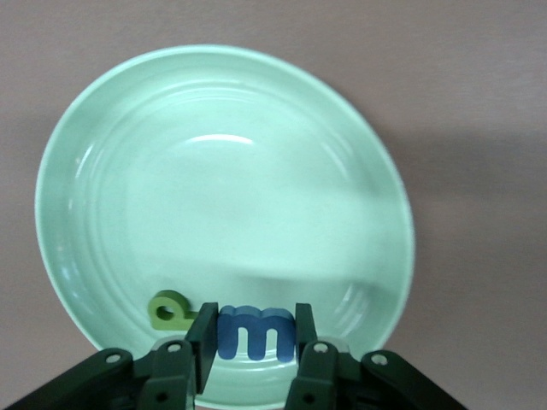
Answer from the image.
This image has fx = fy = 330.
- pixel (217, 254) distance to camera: 0.196 metres
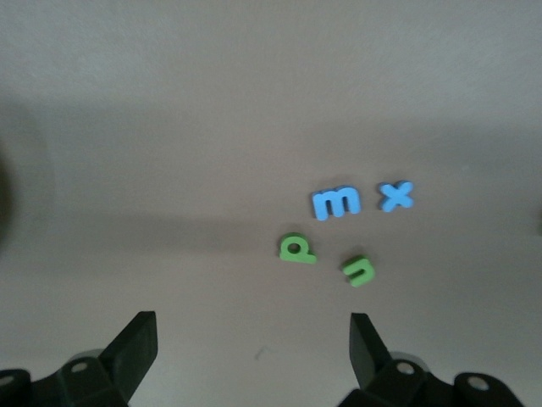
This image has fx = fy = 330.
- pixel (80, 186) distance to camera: 0.271 metres
